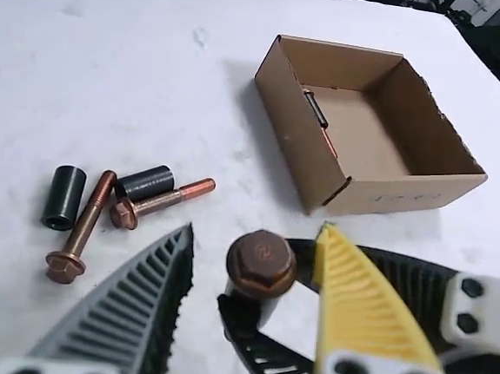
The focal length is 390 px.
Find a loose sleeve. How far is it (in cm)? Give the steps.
Position in the image: (63, 196)
Opposite edges: (55, 230), (73, 166)
Apparent span = sqrt((73 - 55)^2 + (230 - 166)^2) = 66 px
Actual span ≈ 3.8 cm
Distance = focal length * actual span / apparent span = 390 * 3.8 / 66 = 22.5 cm
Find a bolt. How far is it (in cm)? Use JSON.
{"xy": [83, 228], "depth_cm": 21.4}
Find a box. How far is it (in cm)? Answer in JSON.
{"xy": [291, 133], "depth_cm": 30.5}
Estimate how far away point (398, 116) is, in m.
0.393
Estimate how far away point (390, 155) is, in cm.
36.8
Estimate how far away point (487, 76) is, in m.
0.554
